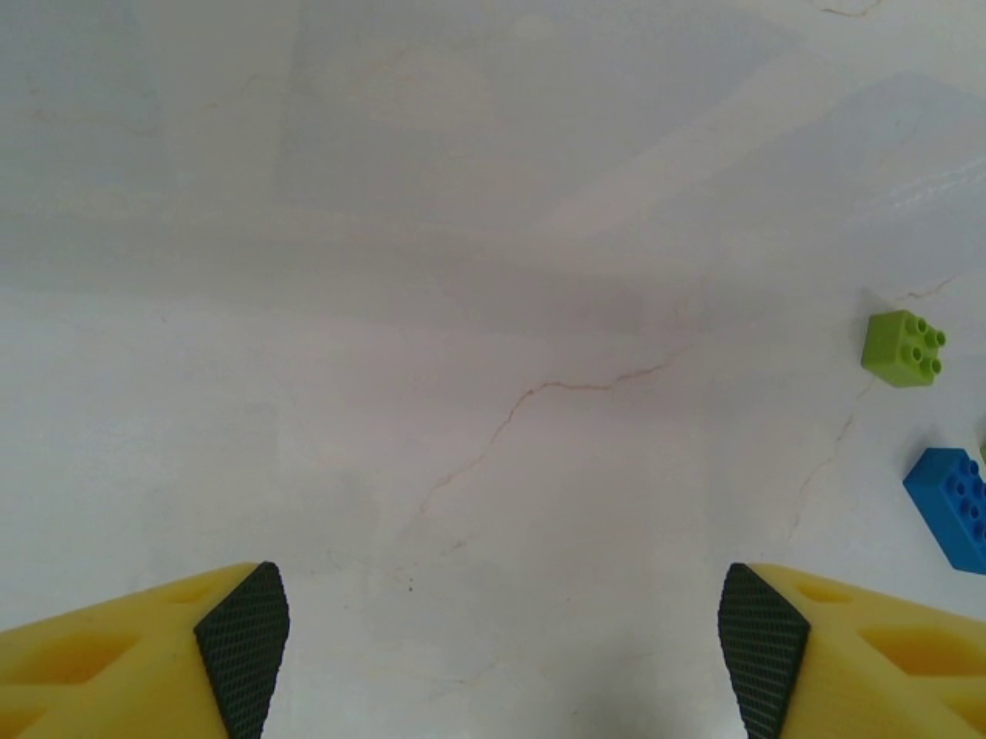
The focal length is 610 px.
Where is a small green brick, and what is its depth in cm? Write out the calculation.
Pixel: (902, 342)
Opposite edges: (897, 386), (911, 315)
Apparent size = √((911 - 897)² + (386 - 315)²) = 72 px
True size ≈ 3.9 cm
Depth = focal length · true size / apparent size = 610 · 3.9 / 72 = 33.0 cm
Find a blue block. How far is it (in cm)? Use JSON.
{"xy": [946, 488], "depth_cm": 31.5}
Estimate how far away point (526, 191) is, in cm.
25.4
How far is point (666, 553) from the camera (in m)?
0.263
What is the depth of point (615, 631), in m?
0.249
